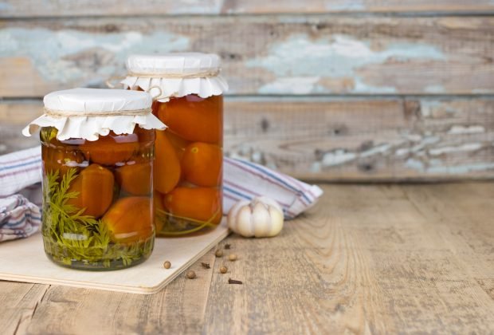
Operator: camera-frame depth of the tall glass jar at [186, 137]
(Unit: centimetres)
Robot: 110.1 cm.
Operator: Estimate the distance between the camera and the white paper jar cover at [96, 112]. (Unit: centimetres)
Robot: 96.4 cm.
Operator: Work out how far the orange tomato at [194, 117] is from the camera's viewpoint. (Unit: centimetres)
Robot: 109.9 cm.
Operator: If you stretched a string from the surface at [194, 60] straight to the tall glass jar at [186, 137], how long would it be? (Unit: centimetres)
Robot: 7.4 cm.
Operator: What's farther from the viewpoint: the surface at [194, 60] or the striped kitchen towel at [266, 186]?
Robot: The striped kitchen towel at [266, 186].
